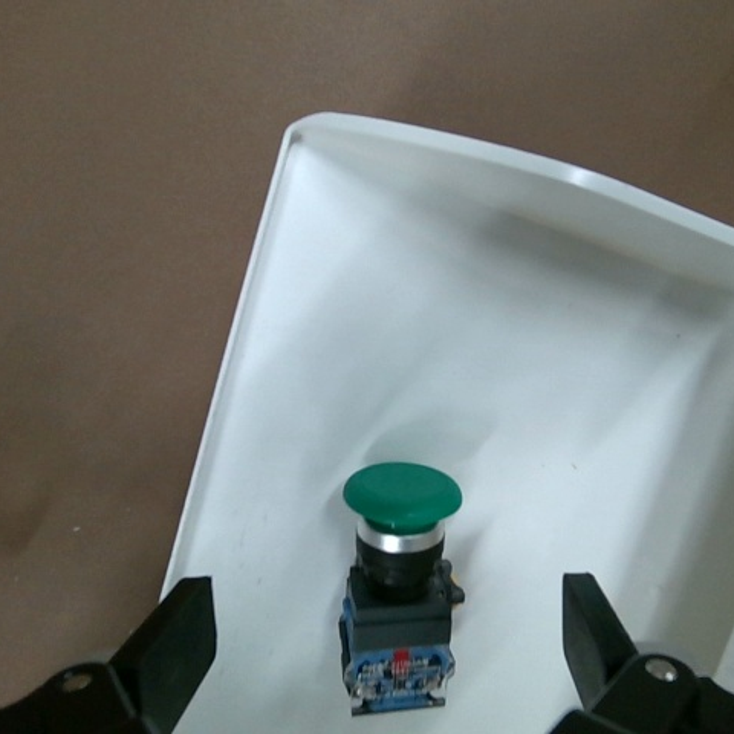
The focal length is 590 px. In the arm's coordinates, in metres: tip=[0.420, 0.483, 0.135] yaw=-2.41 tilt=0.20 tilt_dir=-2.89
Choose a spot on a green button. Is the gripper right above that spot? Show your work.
Green button: at (401, 497)
Where the gripper would land: (380, 550)
Offset right in the image: about 0.008 m
Offset up in the image: about 0.015 m
Image right, in the arm's axes = (cos(yaw), sin(yaw)) = (cos(-2.41), sin(-2.41)) = (-0.744, -0.668)
Image up, in the arm's axes = (-sin(yaw), cos(yaw)) = (0.668, -0.744)
Move = offset right * image right + offset up * image up = 0.008 * (-0.744, -0.668) + 0.015 * (0.668, -0.744) = (0.004, -0.017) m
Target = tip + move = (0.420, 0.483) + (0.004, -0.017) = (0.424, 0.466) m
Distance to move = sqrt(0.004^2 + (-0.017)^2) = 0.017 m
Lined up (within 0.02 m)? 0.017 < 0.02, so yes
